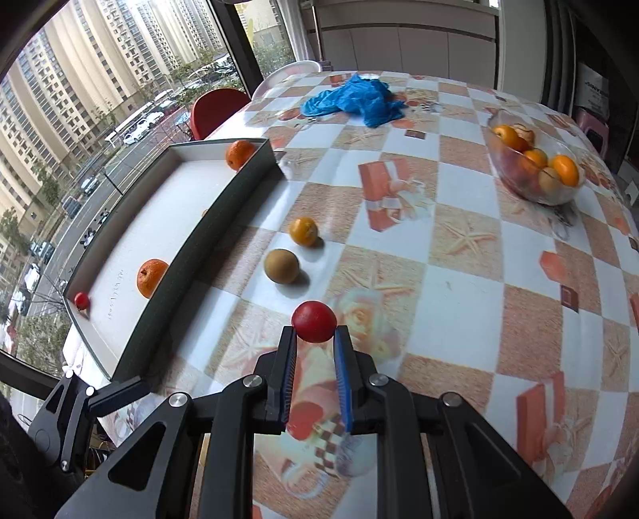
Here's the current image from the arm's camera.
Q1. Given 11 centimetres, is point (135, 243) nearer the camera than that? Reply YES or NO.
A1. NO.

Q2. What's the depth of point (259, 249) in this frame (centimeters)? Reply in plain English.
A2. The camera depth at point (259, 249) is 20.3 centimetres.

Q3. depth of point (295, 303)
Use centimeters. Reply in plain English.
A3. Along the camera's viewing axis, point (295, 303) is 17.0 centimetres out.

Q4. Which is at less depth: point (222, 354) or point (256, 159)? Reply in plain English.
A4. In the depth comparison of point (222, 354) and point (256, 159), the closer one is point (222, 354).

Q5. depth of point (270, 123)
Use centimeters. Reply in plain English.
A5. Relative to the camera, point (270, 123) sits at a depth of 33.9 centimetres.

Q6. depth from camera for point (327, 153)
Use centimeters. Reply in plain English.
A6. The distance from the camera to point (327, 153) is 25.6 centimetres.

